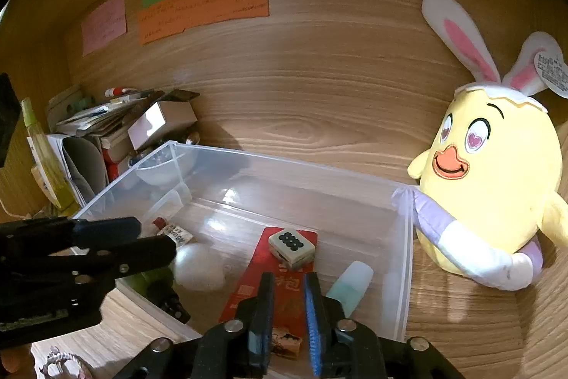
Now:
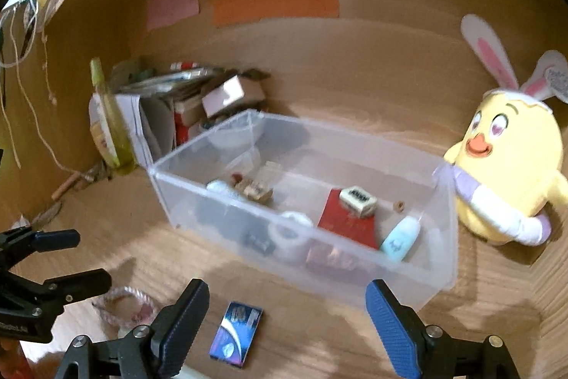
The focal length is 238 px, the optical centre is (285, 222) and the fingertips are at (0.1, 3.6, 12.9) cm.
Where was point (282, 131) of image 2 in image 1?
[210, 162]
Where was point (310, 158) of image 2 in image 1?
[244, 191]
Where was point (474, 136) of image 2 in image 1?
[443, 149]
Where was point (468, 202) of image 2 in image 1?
[436, 243]
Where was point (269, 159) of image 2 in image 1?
[199, 194]
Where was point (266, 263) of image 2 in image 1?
[187, 332]
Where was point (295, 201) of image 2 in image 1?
[223, 246]
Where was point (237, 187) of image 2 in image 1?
[160, 235]
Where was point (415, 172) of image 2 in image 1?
[368, 200]
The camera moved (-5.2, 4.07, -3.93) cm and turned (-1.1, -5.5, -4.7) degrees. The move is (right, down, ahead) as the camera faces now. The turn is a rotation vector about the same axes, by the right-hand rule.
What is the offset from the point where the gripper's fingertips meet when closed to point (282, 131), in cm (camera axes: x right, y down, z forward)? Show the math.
In image 1: (210, 162)
Lens distortion: too large to triangulate
Depth ≈ 28.3 cm
Right of the camera ≈ -0.4 cm
Down from the camera ≈ -11.4 cm
Offset = (right, down, depth) - fingertips = (-0.4, -11.4, 28.3) - (0.1, 3.6, 12.9) = (-0.5, -15.0, 15.4) cm
Between the fingers? no
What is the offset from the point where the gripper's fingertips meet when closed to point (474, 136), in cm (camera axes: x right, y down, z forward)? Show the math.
In image 1: (443, 149)
Lens distortion: too large to triangulate
Depth ≈ 18.6 cm
Right of the camera ≈ 20.6 cm
Down from the camera ≈ -9.4 cm
Offset = (right, down, depth) - fingertips = (20.6, -9.4, 18.6) - (0.1, 3.6, 12.9) = (20.5, -13.0, 5.7) cm
Between the fingers? no
